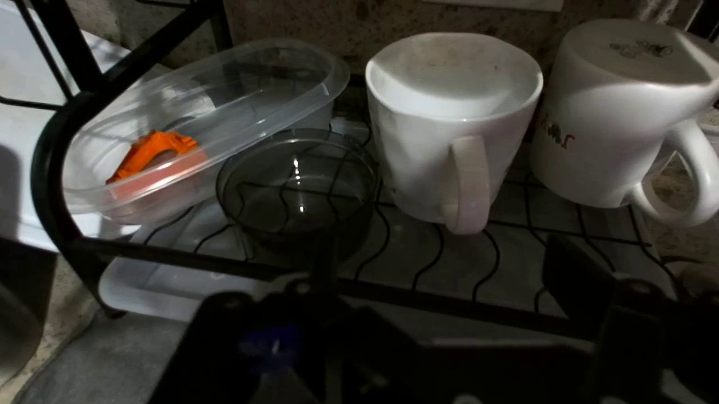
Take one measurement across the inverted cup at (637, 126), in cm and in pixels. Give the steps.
Physical size ~ 12.7 cm
Edge pixels: (617, 208), (662, 25)
Size in the image = sqrt((662 - 617)**2 + (208 - 25)**2) = 188 px
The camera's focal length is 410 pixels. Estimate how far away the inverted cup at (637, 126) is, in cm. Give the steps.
Distance = focal length * physical size / size in the image = 410 * 12.7 / 188 = 27.7 cm
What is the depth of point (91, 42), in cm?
43.2
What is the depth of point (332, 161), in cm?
31.9
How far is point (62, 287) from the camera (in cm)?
32.4
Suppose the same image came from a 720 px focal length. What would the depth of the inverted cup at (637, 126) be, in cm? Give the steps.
Distance = focal length * physical size / size in the image = 720 * 12.7 / 188 = 48.6 cm
